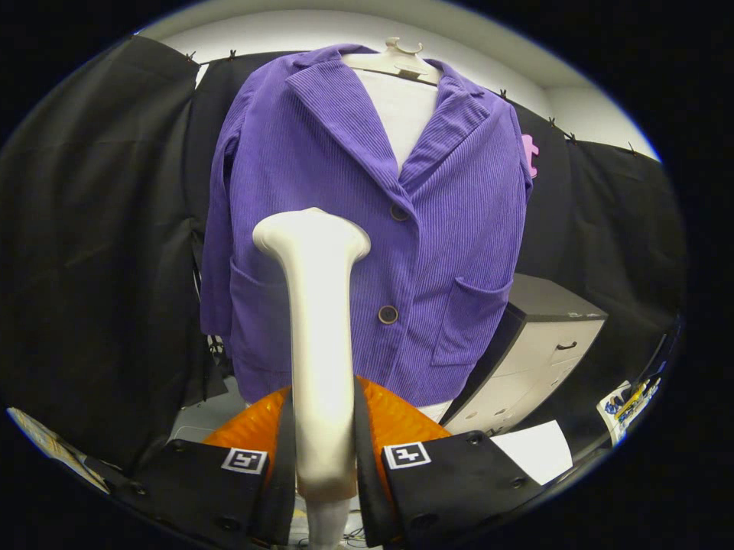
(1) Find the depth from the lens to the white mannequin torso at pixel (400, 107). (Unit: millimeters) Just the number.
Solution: 251
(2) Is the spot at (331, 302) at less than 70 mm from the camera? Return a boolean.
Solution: False
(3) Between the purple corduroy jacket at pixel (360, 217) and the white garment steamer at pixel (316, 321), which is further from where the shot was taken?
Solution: purple corduroy jacket
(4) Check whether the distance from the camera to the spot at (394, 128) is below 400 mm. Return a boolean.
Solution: True
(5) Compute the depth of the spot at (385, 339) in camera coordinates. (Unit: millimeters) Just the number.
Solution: 287
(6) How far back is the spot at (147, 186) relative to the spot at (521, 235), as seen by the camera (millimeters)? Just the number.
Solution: 253
